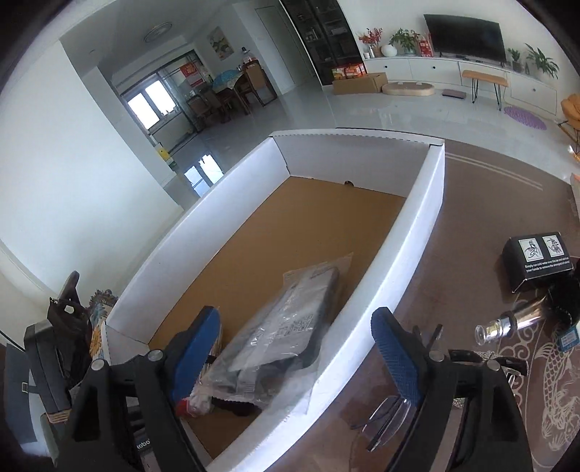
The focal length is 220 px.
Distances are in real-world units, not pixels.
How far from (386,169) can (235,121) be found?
411.6cm

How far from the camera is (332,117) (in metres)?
1.942

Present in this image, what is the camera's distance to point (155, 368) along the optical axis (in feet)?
0.200

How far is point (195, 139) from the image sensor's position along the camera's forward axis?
3958 mm

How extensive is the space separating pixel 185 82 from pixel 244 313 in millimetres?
5845

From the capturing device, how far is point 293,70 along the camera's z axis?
3408 millimetres

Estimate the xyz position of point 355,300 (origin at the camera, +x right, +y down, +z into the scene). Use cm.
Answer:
(3.9, 3.2, 13.4)

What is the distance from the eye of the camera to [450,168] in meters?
0.294

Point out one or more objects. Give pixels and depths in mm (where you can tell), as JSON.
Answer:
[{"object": "brown table", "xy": [471, 232], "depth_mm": 219}, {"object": "black carton", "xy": [538, 260]}, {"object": "glass bottle", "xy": [508, 321]}]

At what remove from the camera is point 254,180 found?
0.385m

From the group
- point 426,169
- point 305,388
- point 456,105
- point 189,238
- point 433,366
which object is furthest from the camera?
point 456,105

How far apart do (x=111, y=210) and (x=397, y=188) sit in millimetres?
1972

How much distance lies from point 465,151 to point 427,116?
5.365 feet

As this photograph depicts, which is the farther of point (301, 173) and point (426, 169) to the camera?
point (301, 173)

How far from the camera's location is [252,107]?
3.710 meters

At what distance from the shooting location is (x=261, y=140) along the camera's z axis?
2304 millimetres

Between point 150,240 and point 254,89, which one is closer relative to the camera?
point 150,240

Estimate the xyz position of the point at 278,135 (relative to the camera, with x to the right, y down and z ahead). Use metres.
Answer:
(-0.027, -0.208, 0.371)
